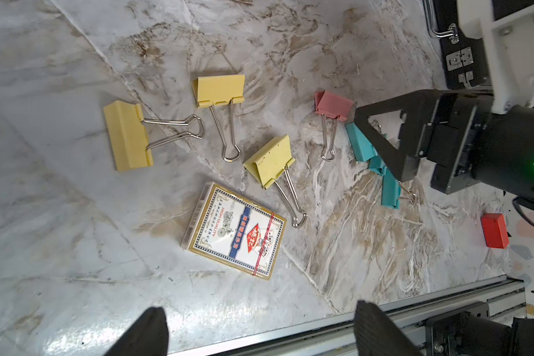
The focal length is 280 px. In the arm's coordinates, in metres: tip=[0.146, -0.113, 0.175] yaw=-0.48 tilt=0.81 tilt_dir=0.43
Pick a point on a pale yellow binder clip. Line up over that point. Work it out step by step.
Pale yellow binder clip: pixel (126, 121)
Spot straight below the gripper: (151, 249)
Gap right in the picture ≈ -0.027 m
Gap up in the picture ≈ 0.095 m
Picture right, in the arm's axes = (cos(yaw), sin(yaw)) = (cos(-0.48), sin(-0.48)) = (0.887, -0.462)
Picture up, in the arm's axes = (-sin(yaw), cos(yaw)) = (0.462, 0.887)
Move = gap right × picture right + gap up × picture up = -0.027 × (0.887, -0.462) + 0.095 × (0.462, 0.887) = (0.020, 0.097) m
New position = tip + move = (0.146, -0.113) + (0.020, 0.097) = (0.166, -0.016) m
Distance to move = √(0.020² + 0.097²) = 0.099 m
Lined up before moving (within 0.02 m)? 0.099 ≥ 0.02, so no
